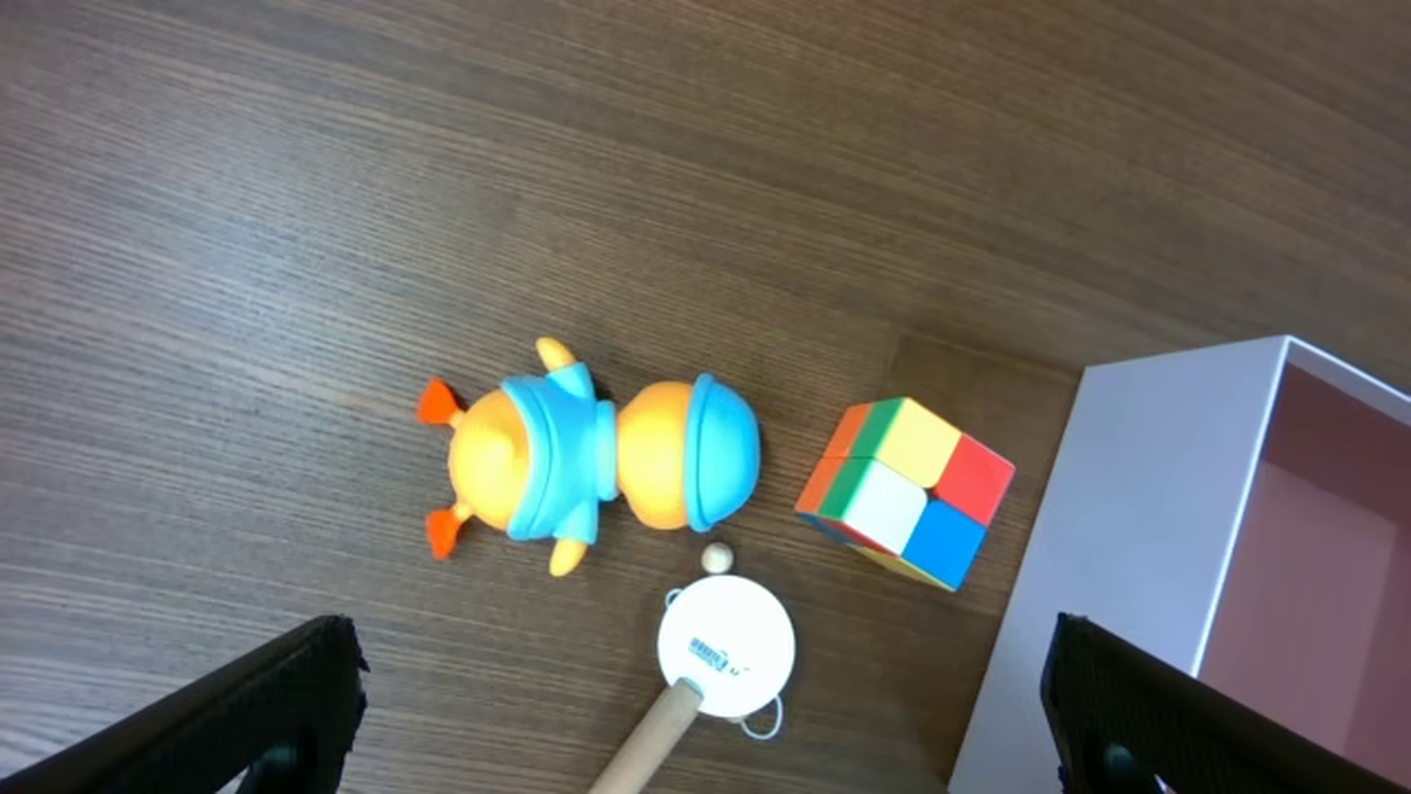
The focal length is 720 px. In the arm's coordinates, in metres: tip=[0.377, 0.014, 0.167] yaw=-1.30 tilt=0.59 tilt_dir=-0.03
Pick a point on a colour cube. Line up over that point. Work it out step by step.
Colour cube: pixel (905, 492)
Where the gripper would land: (611, 534)
Offset right in the image ≈ 0.095 m
Offset up in the image ≈ 0.017 m
Image right, in the arm's axes = (cos(yaw), sin(yaw)) = (cos(-1.30), sin(-1.30)) = (0.267, -0.964)
Image up, in the arm's axes = (-sin(yaw), cos(yaw)) = (0.964, 0.267)
Move = offset right · image right + offset up · image up = 0.095 · (0.267, -0.964) + 0.017 · (0.964, 0.267) = (0.042, -0.087) m
Goal = tip + move = (0.377, 0.014) + (0.042, -0.087) = (0.419, -0.073) m
Distance to move = √(0.042² + (-0.087)²) = 0.097 m
Lined up before moving (within 0.02 m)? 0.097 ≥ 0.02, so no
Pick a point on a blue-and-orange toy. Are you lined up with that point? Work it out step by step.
Blue-and-orange toy: pixel (552, 451)
Where the gripper would land: (611, 534)
Offset right in the image ≈ -0.022 m
Offset up in the image ≈ 0.030 m
Image right, in the arm's axes = (cos(yaw), sin(yaw)) = (cos(-1.30), sin(-1.30)) = (0.267, -0.964)
Image up, in the arm's axes = (-sin(yaw), cos(yaw)) = (0.964, 0.267)
Move = offset right · image right + offset up · image up = -0.022 · (0.267, -0.964) + 0.030 · (0.964, 0.267) = (0.023, 0.029) m
Goal = tip + move = (0.377, 0.014) + (0.023, 0.029) = (0.400, 0.043) m
Distance to move = √(0.023² + 0.029²) = 0.037 m
Lined up (within 0.02 m)? 0.037 ≥ 0.02, so no
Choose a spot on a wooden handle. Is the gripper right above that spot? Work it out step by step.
Wooden handle: pixel (658, 731)
Where the gripper would land: (611, 534)
Offset right in the image ≈ 0.016 m
Offset up in the image ≈ -0.069 m
Image right, in the arm's axes = (cos(yaw), sin(yaw)) = (cos(-1.30), sin(-1.30)) = (0.267, -0.964)
Image up, in the arm's axes = (-sin(yaw), cos(yaw)) = (0.964, 0.267)
Move = offset right · image right + offset up · image up = 0.016 · (0.267, -0.964) + (-0.069) · (0.964, 0.267) = (-0.062, -0.034) m
Goal = tip + move = (0.377, 0.014) + (-0.062, -0.034) = (0.315, -0.020) m
Distance to move = √((-0.062)² + (-0.034)²) = 0.071 m
Lined up (within 0.02 m)? 0.071 ≥ 0.02, so no
